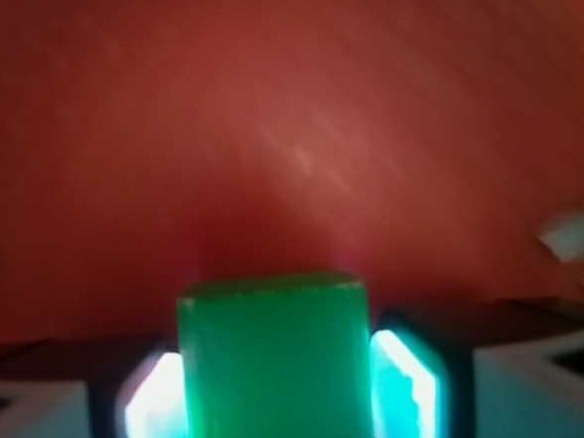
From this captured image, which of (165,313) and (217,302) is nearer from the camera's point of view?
(217,302)

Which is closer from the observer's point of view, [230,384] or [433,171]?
[230,384]

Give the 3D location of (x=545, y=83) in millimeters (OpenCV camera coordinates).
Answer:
(67, -36, 82)

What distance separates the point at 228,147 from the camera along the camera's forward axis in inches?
2.98

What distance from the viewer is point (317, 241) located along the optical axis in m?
0.080

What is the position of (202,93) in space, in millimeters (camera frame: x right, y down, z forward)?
(-20, -29, 74)

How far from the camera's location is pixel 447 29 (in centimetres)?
7.9

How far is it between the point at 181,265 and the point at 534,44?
10.6 centimetres

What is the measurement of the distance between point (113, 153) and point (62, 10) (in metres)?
0.036

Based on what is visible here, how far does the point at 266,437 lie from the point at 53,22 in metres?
0.099

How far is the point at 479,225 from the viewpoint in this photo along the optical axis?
3.29 inches

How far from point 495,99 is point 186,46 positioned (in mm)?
76

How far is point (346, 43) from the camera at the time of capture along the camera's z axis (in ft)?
0.251

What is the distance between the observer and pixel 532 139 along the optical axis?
0.083 metres

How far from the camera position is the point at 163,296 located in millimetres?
77

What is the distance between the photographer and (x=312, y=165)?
0.078 metres

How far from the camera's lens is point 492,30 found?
8.0cm

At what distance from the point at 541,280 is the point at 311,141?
0.073 metres

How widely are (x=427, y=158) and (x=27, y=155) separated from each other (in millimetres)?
96

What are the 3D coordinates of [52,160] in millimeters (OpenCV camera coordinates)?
(-56, -14, 72)

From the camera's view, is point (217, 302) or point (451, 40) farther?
point (451, 40)
